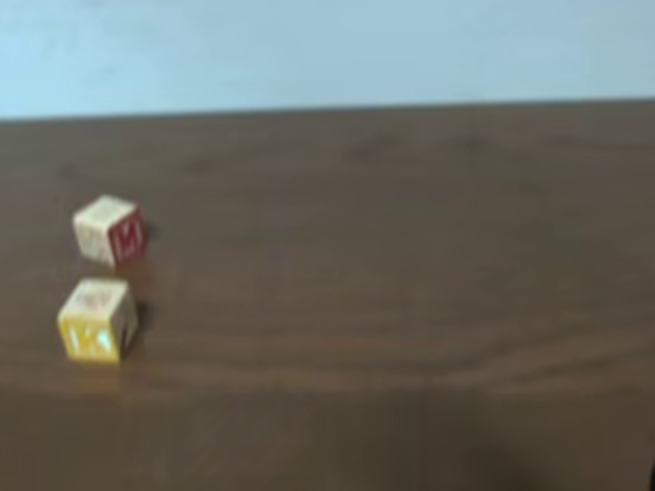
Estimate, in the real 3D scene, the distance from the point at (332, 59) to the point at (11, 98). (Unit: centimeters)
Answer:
Looks like 30.3 cm.
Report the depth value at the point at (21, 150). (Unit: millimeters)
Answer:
That's 575 mm.
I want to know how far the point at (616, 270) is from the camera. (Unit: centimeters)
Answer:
Approximately 41.0 cm.
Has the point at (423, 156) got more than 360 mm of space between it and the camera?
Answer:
yes
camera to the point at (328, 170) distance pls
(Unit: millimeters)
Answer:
That's 523 mm.
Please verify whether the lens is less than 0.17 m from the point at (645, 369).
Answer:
no
